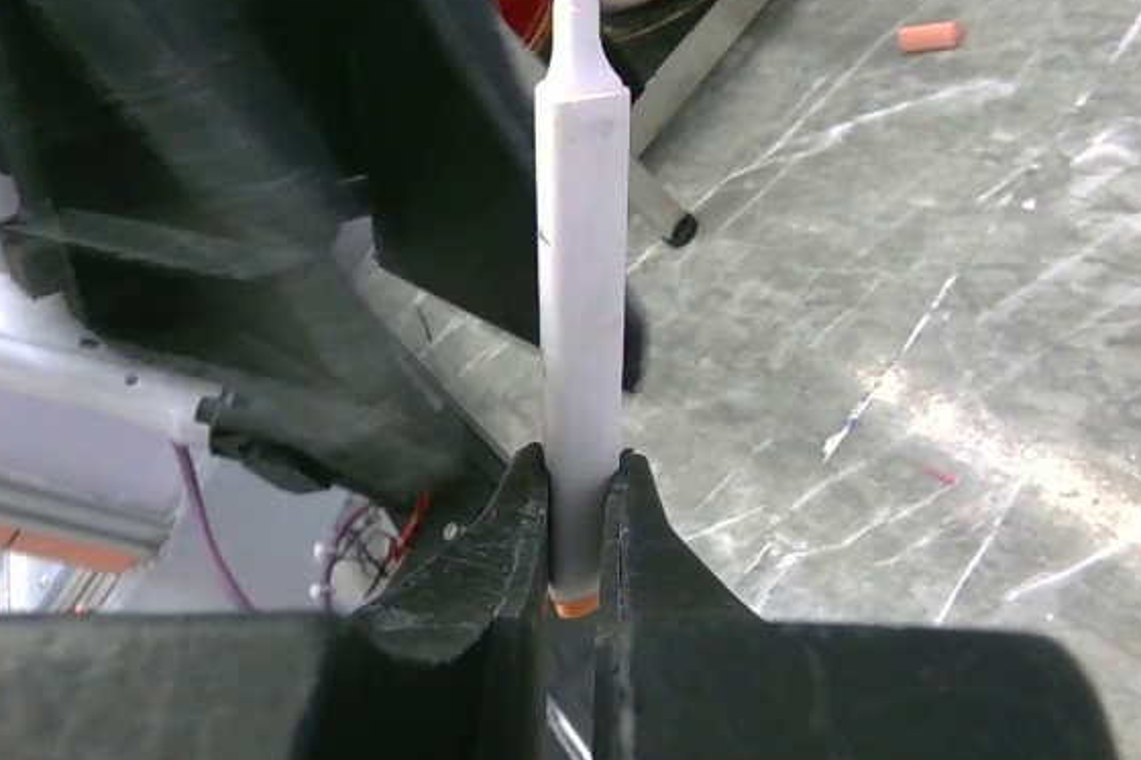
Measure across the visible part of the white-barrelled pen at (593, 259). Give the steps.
True size ≈ 1.2 cm
Edges: (538, 259), (624, 259)
Apparent size = 624 − 538 = 86 px
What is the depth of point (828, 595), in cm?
34.2
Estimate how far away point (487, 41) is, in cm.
14.2
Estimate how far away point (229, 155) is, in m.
0.11
